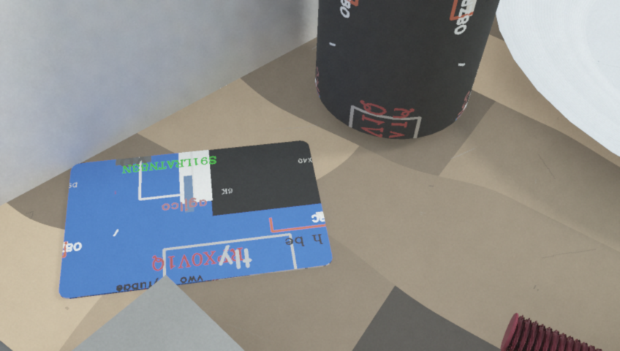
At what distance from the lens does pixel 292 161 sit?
8.86 inches

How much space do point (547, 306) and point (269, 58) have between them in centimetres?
14.3

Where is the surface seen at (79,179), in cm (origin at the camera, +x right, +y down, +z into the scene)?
(-8.1, 0.1, 21.8)

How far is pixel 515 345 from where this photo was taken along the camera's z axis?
16.8cm

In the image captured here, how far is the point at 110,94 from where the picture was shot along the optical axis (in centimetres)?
21.3

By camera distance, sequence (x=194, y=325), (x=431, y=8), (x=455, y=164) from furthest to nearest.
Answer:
(x=455, y=164), (x=431, y=8), (x=194, y=325)

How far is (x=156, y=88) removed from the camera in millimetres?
225

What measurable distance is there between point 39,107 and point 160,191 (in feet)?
0.16

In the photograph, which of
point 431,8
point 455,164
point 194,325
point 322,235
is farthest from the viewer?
point 455,164

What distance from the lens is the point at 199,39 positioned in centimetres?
22.4

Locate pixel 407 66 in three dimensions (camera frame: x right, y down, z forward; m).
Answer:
(0.031, -0.035, 0.199)

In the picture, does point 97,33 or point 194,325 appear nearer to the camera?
point 194,325

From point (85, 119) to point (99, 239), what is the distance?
0.04 m

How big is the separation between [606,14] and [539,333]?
0.577 ft

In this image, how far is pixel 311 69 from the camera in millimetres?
257

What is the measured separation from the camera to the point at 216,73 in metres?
0.24

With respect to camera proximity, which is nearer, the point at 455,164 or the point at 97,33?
the point at 97,33

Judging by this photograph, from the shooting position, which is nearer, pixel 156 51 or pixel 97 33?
pixel 97 33

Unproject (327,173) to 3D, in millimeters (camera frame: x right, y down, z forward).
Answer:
(6, -1, 223)

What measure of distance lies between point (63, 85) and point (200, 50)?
0.05 meters

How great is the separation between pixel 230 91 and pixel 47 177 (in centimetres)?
7.6

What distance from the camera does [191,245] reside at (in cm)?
20.2

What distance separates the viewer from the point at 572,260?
20.3 cm
